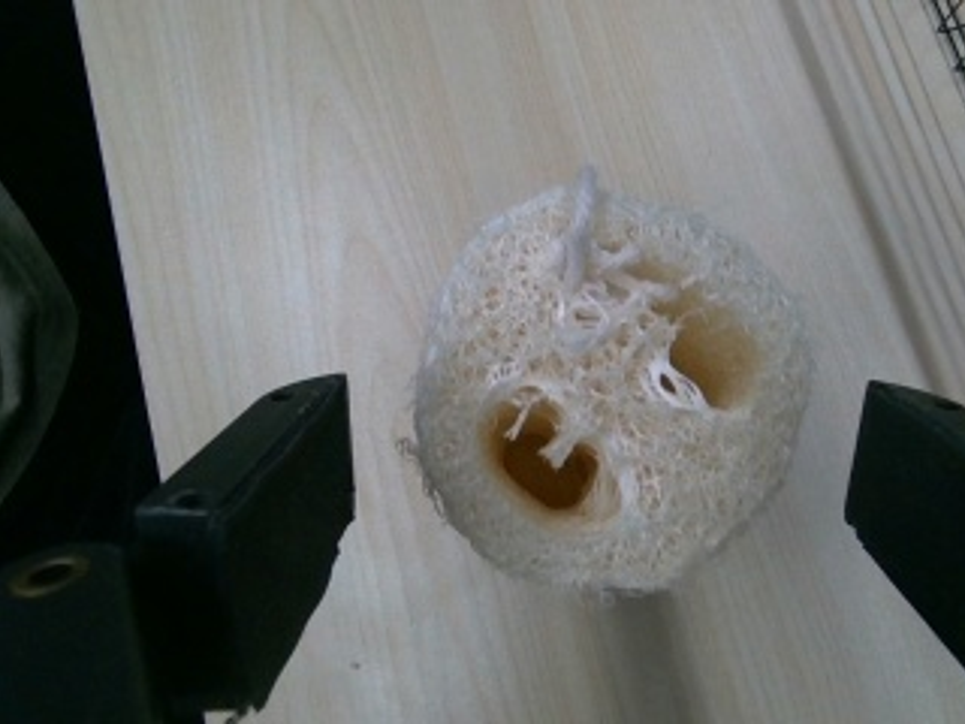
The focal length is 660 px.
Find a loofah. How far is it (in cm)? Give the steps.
Pixel: (613, 372)
Opposite edges: (527, 575), (687, 214)
Span in the image = √((687 − 527)² + (575 − 214)²) = 395 px
Actual span ≈ 5.9 cm
Distance from the camera = focal length × actual span / span in the image = 660 × 5.9 / 395 = 9.9 cm
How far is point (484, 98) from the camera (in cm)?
19.1
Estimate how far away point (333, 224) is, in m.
0.189
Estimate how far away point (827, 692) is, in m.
0.161
